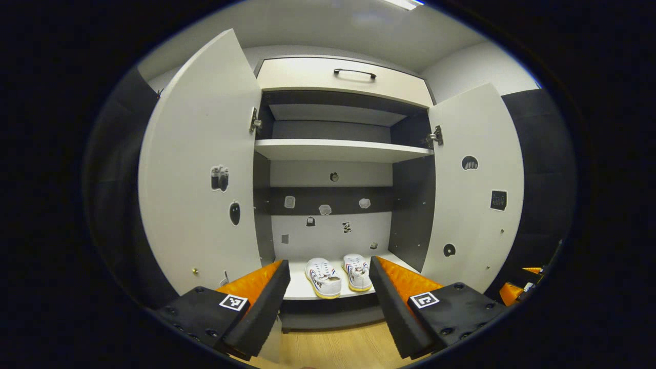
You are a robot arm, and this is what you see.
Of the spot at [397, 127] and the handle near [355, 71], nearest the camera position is the handle near [355, 71].
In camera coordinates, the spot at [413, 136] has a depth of 50.3 cm.
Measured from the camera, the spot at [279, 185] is 60.9 cm away.
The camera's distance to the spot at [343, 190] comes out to 64.6 cm.
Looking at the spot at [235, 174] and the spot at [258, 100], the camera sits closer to the spot at [235, 174].
